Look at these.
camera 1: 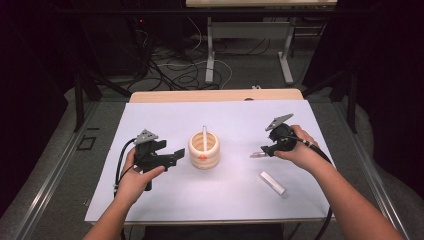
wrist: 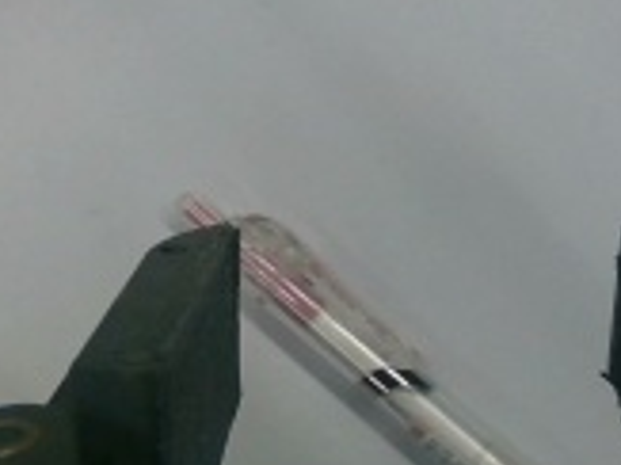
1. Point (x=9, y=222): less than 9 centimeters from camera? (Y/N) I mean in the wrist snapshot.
N.
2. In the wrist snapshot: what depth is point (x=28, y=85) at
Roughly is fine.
19 centimeters.
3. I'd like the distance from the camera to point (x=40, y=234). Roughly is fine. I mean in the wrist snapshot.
18 centimeters.
